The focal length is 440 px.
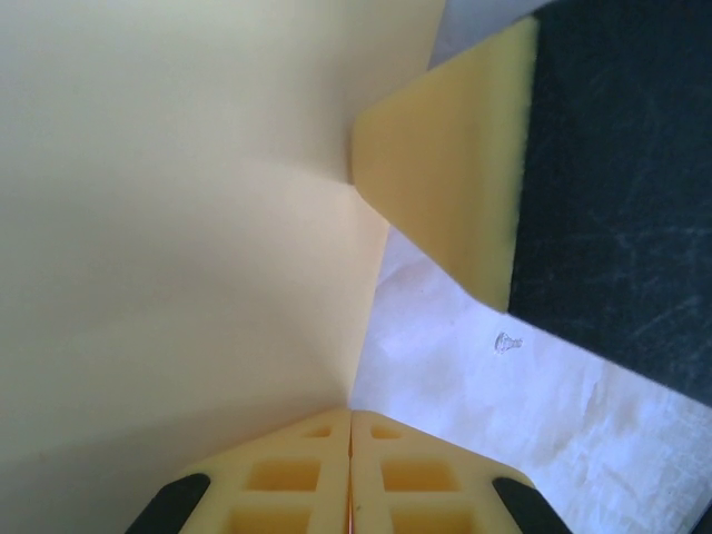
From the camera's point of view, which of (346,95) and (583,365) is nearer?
(346,95)

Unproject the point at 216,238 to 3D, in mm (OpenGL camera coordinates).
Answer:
(-21, 5, -71)

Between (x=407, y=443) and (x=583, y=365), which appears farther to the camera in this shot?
(x=583, y=365)

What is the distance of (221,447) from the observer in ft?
0.254

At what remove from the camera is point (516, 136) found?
42mm

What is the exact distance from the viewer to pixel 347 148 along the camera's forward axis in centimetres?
8.4

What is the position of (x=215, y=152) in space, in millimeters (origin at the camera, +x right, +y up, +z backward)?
(-21, 18, -68)

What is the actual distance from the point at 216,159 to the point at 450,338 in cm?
7.2

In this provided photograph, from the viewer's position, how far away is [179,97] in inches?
2.52

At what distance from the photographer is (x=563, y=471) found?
0.168m

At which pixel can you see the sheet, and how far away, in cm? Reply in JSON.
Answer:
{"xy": [178, 223], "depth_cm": 6.7}

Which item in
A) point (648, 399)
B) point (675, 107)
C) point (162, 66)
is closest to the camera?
point (675, 107)

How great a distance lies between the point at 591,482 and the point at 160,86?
216mm

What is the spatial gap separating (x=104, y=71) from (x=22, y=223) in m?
0.023

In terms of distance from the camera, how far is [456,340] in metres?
0.114

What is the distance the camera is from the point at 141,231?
0.064 meters

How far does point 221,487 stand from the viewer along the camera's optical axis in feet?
0.199

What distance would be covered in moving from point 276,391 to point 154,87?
0.180ft
